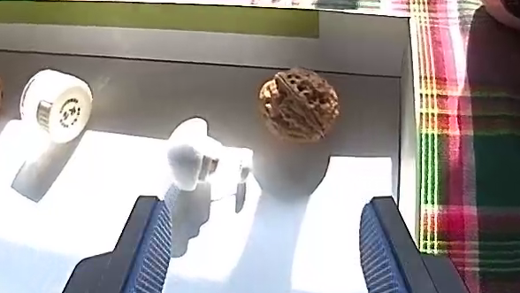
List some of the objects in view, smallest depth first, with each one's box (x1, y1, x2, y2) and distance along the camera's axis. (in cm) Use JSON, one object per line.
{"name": "small white plastic object", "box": [166, 117, 224, 192], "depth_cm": 18.8}
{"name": "small white plastic object", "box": [20, 69, 93, 144], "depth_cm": 21.0}

